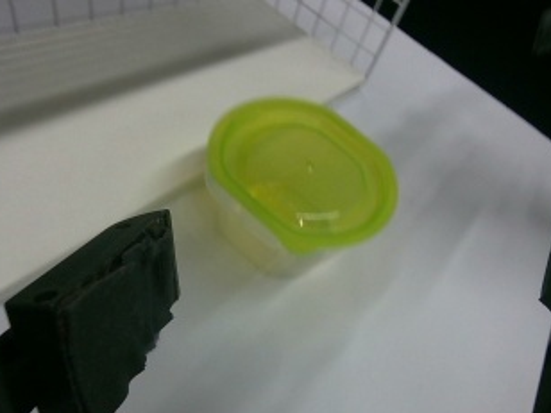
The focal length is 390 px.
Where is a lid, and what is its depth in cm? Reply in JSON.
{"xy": [303, 170], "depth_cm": 21.5}
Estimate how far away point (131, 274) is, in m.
0.07
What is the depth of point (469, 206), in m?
0.34
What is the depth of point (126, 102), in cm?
25.0
